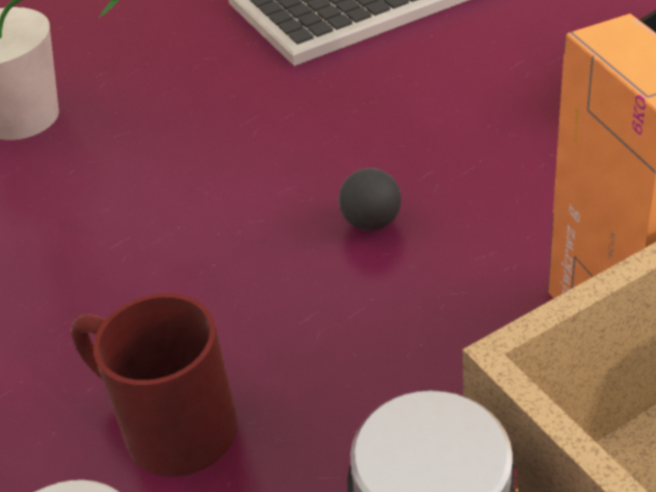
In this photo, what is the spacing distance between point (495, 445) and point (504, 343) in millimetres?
70

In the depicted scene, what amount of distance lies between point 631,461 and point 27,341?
1.231 feet

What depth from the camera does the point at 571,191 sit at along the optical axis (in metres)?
0.589

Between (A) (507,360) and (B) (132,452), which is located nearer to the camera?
(A) (507,360)

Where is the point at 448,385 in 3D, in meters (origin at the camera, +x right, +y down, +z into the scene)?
(0.071, 0.082, 0.616)

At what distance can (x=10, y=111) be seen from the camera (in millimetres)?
817

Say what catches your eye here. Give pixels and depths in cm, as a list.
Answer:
- box (630,147): 51.4 cm
- mug (172,407): 54.7 cm
- ball (369,199): 69.2 cm

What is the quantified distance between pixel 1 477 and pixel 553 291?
346 millimetres

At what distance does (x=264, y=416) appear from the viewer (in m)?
0.612

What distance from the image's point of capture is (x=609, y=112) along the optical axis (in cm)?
52.2

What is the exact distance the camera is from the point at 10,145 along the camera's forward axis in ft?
2.743

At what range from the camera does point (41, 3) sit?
100.4 cm

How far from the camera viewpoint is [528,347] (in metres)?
0.481

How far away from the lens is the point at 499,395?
1.522 feet

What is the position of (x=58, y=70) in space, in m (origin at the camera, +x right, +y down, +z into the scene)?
(-0.234, -0.153, 0.913)

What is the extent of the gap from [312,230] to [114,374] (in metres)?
0.226
